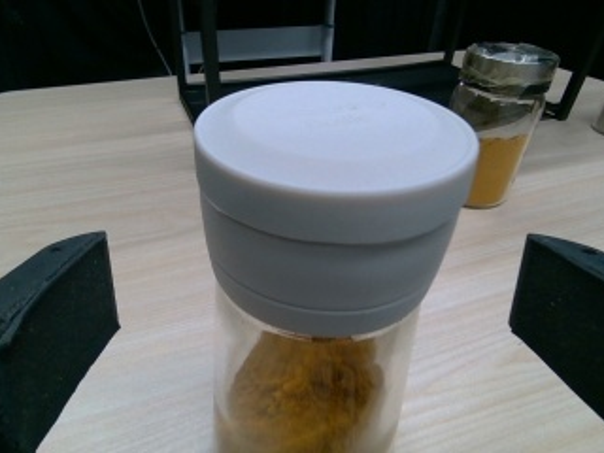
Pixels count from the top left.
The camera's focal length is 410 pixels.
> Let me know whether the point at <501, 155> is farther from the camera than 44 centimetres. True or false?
false
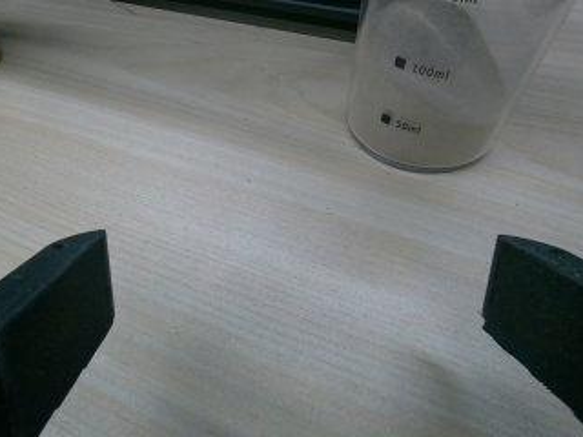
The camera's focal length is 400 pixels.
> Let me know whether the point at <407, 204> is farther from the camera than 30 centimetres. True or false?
false
